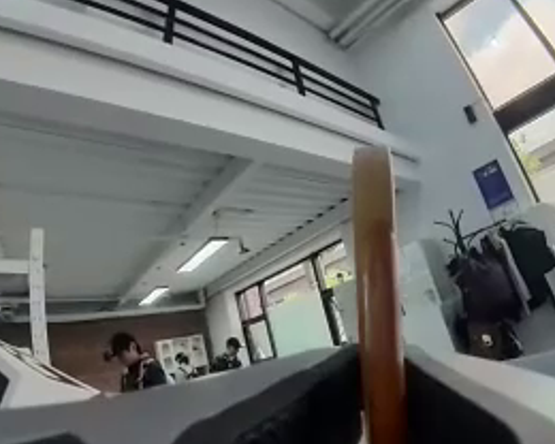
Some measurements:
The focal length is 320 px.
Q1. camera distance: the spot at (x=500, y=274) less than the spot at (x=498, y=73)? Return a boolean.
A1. true

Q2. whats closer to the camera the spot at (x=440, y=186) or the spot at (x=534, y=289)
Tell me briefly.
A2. It's the spot at (x=534, y=289).

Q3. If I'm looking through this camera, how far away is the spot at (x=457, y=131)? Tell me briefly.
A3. 2.95 m.

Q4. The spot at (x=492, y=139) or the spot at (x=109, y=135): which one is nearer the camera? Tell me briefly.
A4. Pretty sure it's the spot at (x=109, y=135).

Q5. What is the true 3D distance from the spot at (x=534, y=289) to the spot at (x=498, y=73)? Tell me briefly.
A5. It comes to 2.44 m.

